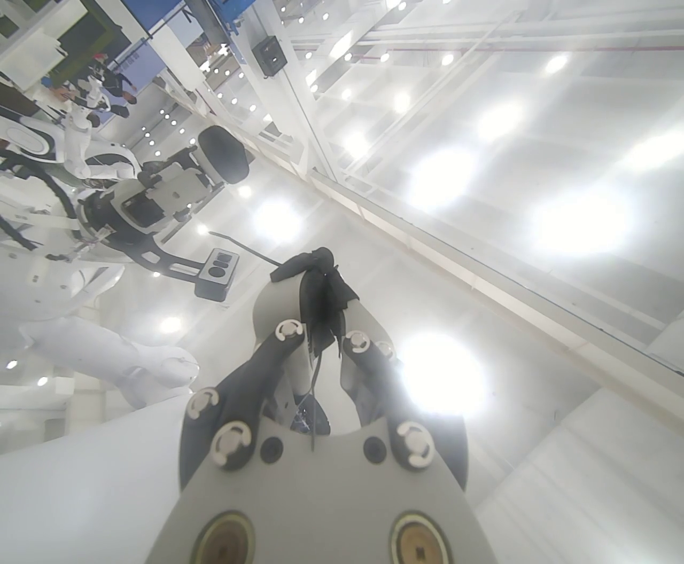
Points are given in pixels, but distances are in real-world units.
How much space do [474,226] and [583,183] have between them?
1.135 metres

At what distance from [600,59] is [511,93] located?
2.885 feet

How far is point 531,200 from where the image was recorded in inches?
117.78

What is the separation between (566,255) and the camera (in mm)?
2708

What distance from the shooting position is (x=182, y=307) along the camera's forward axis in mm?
4883

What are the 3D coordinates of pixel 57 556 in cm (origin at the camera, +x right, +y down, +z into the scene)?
(-28.0, 28.5, 24.6)

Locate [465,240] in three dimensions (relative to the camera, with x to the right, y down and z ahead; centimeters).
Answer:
(190.3, -54.8, 332.1)

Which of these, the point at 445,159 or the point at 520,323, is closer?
the point at 520,323

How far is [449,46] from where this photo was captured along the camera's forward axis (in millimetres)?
4127

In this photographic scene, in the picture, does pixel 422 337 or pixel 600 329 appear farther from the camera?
pixel 422 337

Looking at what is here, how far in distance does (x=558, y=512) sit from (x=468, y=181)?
3.951 metres

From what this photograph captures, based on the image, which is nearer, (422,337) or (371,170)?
(422,337)

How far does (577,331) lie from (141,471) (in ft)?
11.644

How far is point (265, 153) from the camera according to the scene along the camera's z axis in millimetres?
5611

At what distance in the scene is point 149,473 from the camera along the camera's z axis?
1.101 ft

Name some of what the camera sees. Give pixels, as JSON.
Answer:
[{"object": "strap", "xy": [316, 368]}]

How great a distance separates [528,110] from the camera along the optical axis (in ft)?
10.703

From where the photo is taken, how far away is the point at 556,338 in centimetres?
278.0
